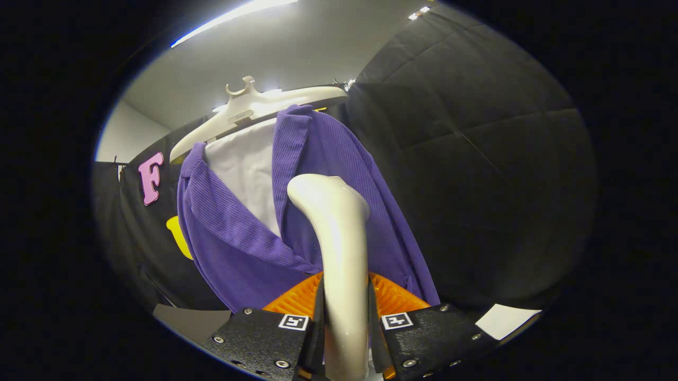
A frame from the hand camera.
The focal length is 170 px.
(1) Locate a purple jacket with one point.
Solution: x=300, y=232
